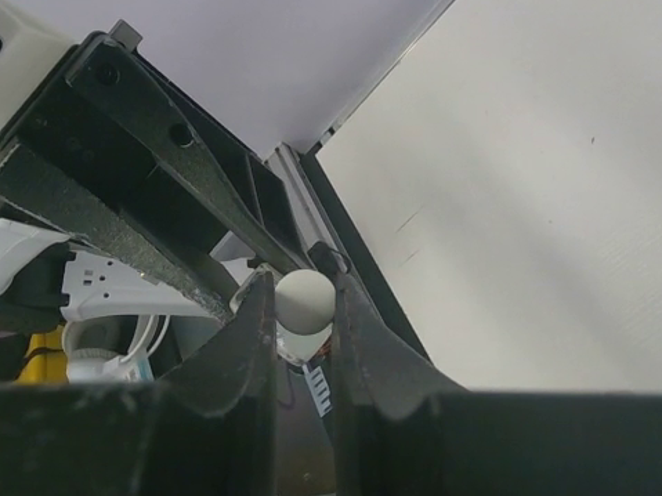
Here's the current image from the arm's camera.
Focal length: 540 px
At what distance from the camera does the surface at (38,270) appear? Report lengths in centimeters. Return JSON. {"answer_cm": 50.4}
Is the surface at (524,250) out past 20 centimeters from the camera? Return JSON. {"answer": true}
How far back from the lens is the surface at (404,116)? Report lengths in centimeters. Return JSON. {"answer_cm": 71.4}
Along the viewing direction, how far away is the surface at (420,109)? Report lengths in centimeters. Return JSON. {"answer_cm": 69.8}
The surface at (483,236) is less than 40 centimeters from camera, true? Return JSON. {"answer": false}
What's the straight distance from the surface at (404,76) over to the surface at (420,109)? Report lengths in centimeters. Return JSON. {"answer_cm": 6.9}
